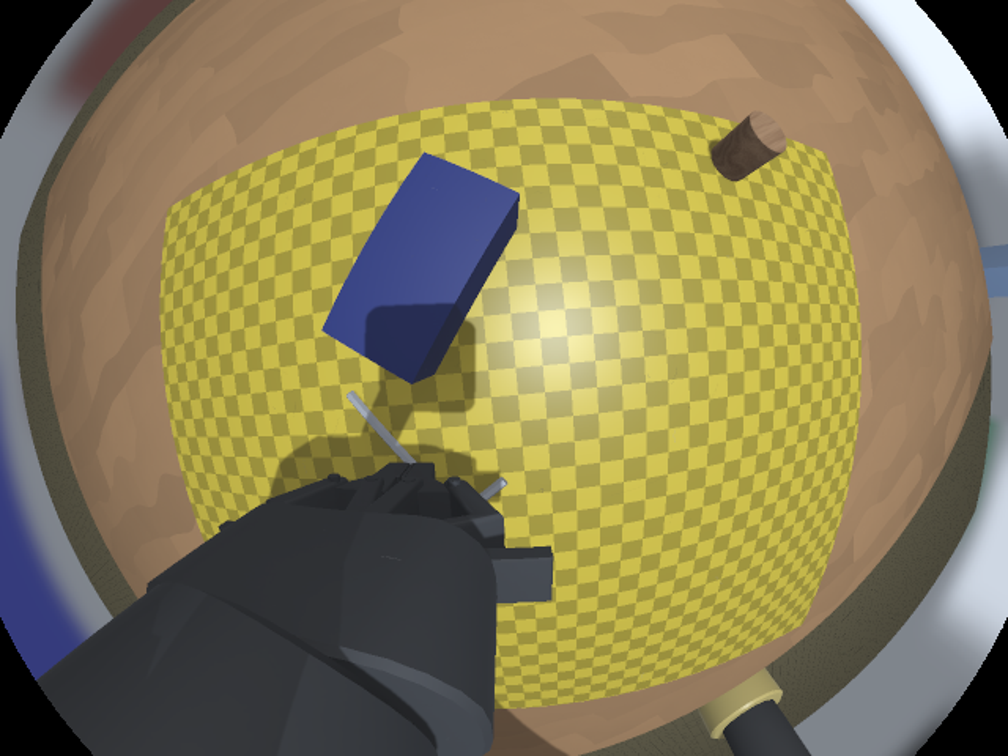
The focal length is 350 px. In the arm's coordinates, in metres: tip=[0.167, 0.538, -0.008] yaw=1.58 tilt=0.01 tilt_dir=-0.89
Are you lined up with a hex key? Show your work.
Hex key: at (400, 449)
Going straight down, the gripper lands at: (426, 466)
Gap right in the picture ≈ -0.011 m
Gap up in the picture ≈ 0.009 m
Picture right, in the arm's axes = (cos(yaw), sin(yaw)) = (cos(1.58), sin(1.58)) = (-0.009, 1.000)
Picture up, in the arm's axes = (-sin(yaw), cos(yaw)) = (-1.000, -0.009)
Move = gap right × picture right + gap up × picture up = -0.011 × (-0.009, 1.000) + 0.009 × (-1.000, -0.009) = (-0.009, -0.011) m
Goal = tip + move = (0.167, 0.538) + (-0.009, -0.011) = (0.158, 0.527) m
Distance to move = √((-0.009)² + (-0.011)²) = 0.014 m
Lined up (within 0.02 m)? 0.014 < 0.02, so yes
